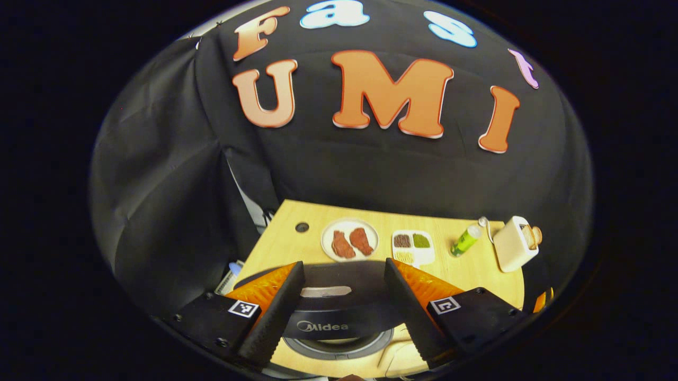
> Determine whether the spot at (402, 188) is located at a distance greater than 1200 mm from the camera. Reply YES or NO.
NO
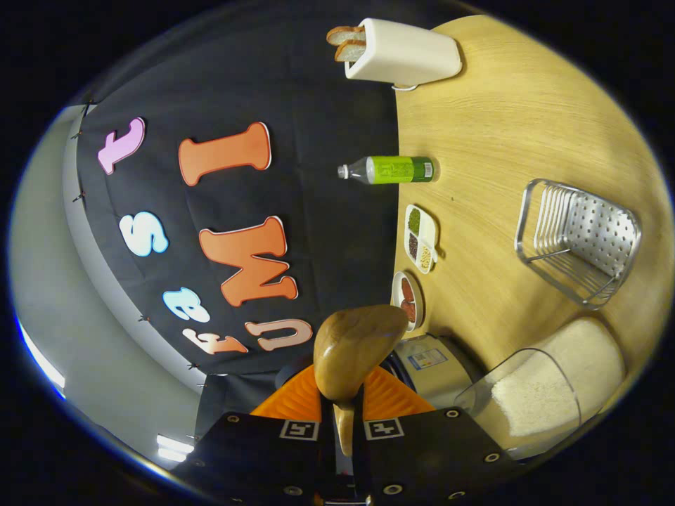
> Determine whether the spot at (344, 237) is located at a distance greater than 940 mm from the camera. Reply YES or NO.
NO
